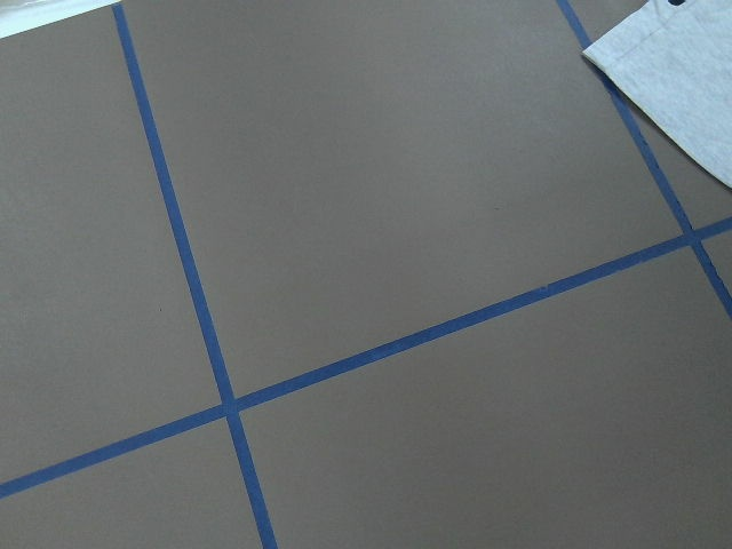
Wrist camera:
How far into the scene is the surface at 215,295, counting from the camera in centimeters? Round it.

approximately 44 centimetres

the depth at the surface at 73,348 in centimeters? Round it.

approximately 43 centimetres

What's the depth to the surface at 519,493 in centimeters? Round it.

approximately 40 centimetres

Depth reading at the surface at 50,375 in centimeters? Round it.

approximately 42 centimetres

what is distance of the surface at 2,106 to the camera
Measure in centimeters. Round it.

approximately 48 centimetres

